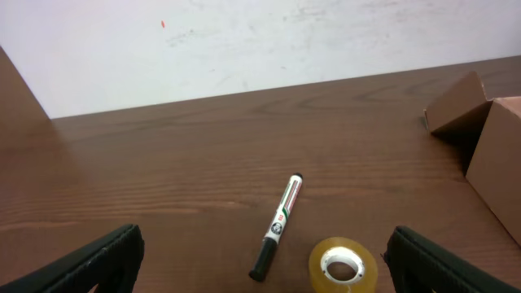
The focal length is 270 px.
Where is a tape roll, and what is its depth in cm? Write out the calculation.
Position in the image: (337, 249)
Edge pixels: (308, 264), (376, 264)
Size in the image = 376 - 308 = 68 px
Actual size ≈ 5.5 cm
Depth = focal length × actual size / size in the image = 270 × 5.5 / 68 = 21.8 cm
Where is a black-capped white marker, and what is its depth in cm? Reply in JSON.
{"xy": [272, 237], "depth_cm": 26.0}
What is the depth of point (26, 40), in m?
0.55
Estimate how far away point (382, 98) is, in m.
0.49
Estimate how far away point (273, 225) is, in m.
0.27
